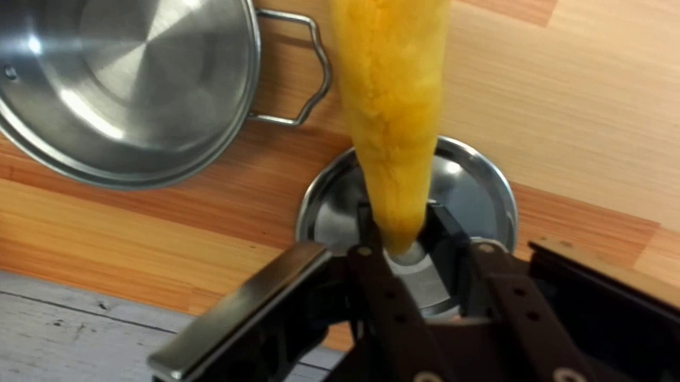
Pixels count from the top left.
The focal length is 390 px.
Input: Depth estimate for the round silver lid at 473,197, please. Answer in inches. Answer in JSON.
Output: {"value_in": 7.0}
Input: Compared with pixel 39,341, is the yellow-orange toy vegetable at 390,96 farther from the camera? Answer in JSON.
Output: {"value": false}
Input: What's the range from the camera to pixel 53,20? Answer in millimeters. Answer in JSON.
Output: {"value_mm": 153}
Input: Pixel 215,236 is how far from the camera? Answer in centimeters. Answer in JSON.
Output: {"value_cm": 19.6}
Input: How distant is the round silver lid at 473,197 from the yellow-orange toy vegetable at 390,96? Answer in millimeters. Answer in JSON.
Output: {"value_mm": 78}
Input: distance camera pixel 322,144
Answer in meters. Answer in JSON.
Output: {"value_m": 0.178}
